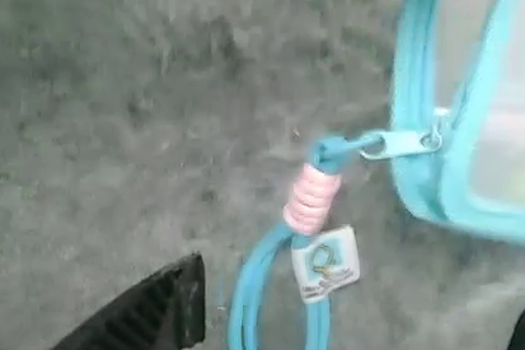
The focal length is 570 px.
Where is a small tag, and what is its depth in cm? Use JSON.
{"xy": [327, 260], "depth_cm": 25.7}
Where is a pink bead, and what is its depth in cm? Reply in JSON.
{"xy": [309, 196], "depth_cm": 23.3}
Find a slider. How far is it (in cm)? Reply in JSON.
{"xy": [402, 143], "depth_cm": 21.7}
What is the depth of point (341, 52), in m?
0.266
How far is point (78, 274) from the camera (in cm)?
22.5
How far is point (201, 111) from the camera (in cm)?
24.5
